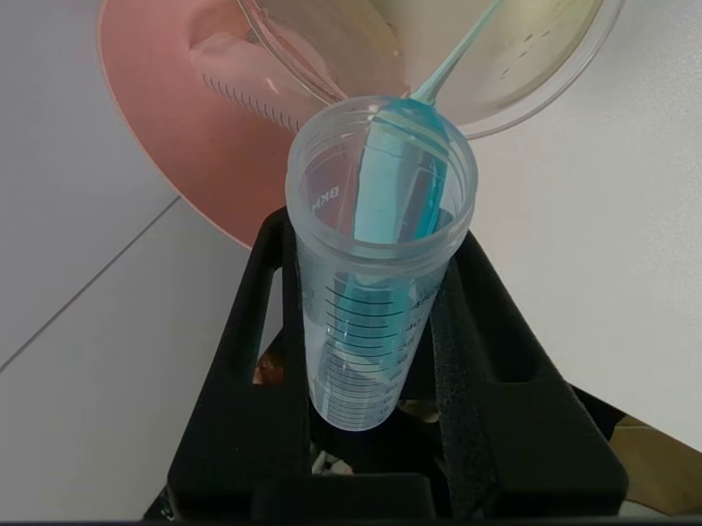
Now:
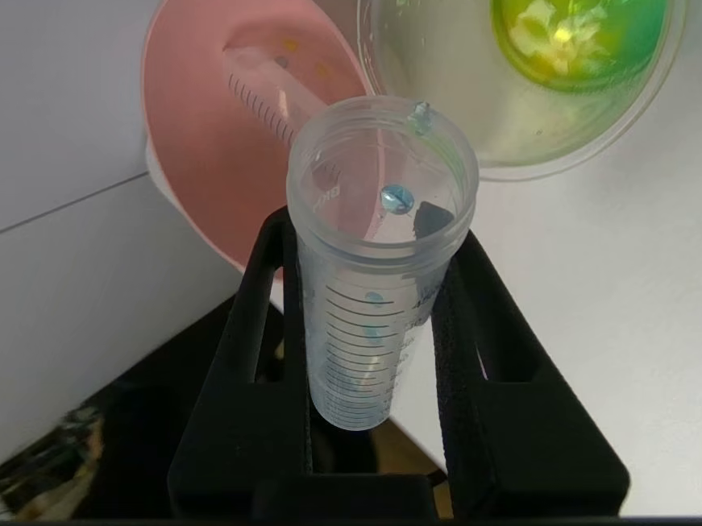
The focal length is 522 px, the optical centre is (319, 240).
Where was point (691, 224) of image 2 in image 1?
out of view
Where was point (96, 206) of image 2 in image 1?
[153, 228]
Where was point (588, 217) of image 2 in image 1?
[656, 99]
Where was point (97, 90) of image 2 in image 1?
[103, 125]
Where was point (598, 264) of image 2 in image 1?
[686, 152]
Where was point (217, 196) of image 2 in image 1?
[239, 198]
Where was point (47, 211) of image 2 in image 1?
[108, 250]
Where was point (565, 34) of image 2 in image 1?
out of view
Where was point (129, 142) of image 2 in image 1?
hidden
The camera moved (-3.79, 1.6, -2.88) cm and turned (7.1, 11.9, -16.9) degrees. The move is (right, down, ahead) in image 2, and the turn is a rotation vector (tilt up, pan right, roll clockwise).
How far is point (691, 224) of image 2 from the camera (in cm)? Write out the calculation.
Same point in image 1: out of view, so can't triangulate
Depth ≈ 21.7 cm
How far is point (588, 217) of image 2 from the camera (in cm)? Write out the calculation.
Same point in image 1: (656, 99)
Lens distortion: small
With the camera's turn undone = (656, 99) rotated by (-7.1, -11.9, 16.9) degrees = (530, 253)
Disparity in x = 530 - 588 = -58 px
Pixels from centre = 530 - 319 = 211 px
Depth = (focal length * move right - pixels from centre * move ahead) / disparity = (522 * (-3.79) - 211 * (-2.88)) / (-58) = (-1978.38 - (-607.68)) / (-58) = -1370.7 / (-58) = 23.6 cm
